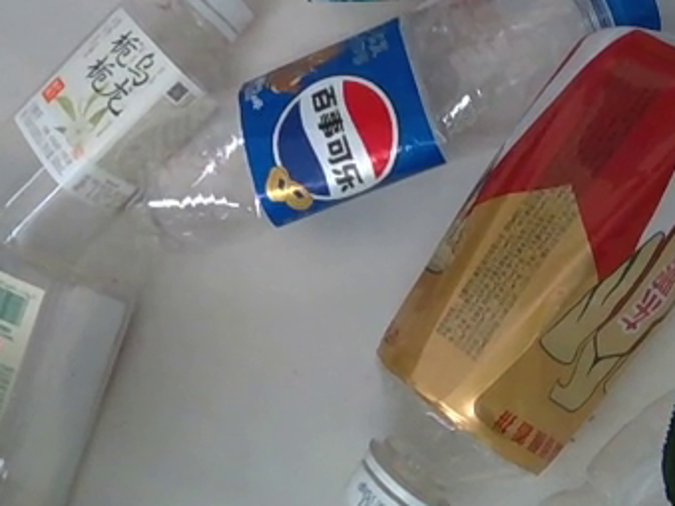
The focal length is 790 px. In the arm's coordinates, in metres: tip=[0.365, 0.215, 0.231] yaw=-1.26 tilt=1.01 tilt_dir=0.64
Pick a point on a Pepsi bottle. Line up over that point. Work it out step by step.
Pepsi bottle: at (379, 106)
Where the gripper would land: (566, 496)
Offset right in the picture ~ -0.045 m
Offset up in the picture ~ 0.139 m
Picture right, in the arm's axes = (cos(yaw), sin(yaw)) = (cos(-1.26), sin(-1.26)) = (0.306, -0.952)
Picture up, in the arm's axes = (-sin(yaw), cos(yaw)) = (0.952, 0.306)
Move = offset right * picture right + offset up * picture up = -0.045 * (0.306, -0.952) + 0.139 * (0.952, 0.306) = (0.119, 0.085) m
Goal = tip + move = (0.365, 0.215) + (0.119, 0.085) = (0.484, 0.300) m
Distance to move = sqrt(0.119**2 + 0.085**2) = 0.146 m
Lined up to begin with (within 0.02 m)? 0.146 >= 0.02, so no
